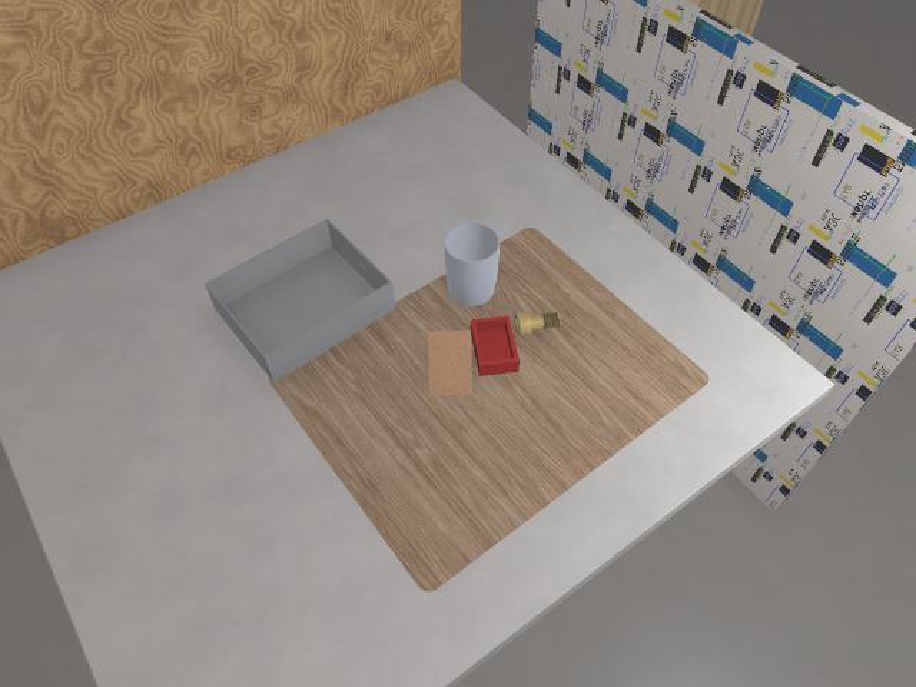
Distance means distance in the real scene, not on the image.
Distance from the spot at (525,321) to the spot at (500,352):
5.2 centimetres
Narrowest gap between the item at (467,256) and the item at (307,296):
7.3 centimetres
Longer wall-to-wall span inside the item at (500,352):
6.2 centimetres
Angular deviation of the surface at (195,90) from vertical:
0°
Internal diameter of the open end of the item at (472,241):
6.8 centimetres
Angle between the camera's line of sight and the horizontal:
53°
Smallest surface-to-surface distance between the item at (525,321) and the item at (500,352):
0.9 centimetres
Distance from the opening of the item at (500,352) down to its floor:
1.8 centimetres
